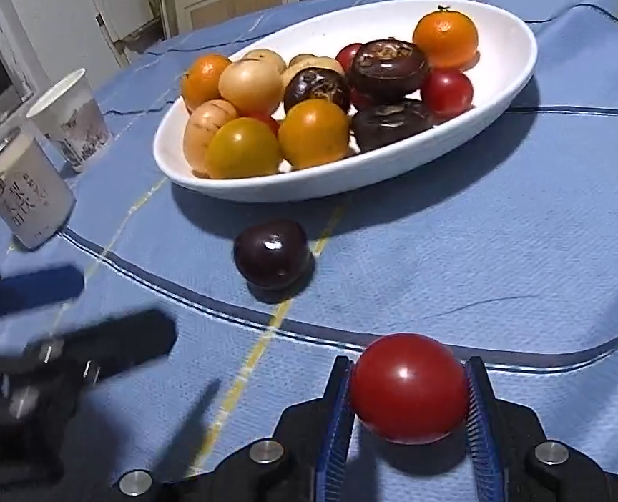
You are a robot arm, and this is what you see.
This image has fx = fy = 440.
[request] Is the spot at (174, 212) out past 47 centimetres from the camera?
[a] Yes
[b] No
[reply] [b] No
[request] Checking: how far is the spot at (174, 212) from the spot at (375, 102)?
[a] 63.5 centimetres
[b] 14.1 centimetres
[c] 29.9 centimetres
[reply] [b] 14.1 centimetres
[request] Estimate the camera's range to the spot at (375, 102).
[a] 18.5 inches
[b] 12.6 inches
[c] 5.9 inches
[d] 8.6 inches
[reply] [d] 8.6 inches
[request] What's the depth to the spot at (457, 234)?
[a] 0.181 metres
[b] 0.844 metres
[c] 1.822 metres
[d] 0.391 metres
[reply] [a] 0.181 metres
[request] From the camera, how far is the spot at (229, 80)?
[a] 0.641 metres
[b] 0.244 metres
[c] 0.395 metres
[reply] [b] 0.244 metres
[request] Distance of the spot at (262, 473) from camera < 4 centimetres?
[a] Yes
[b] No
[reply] [b] No
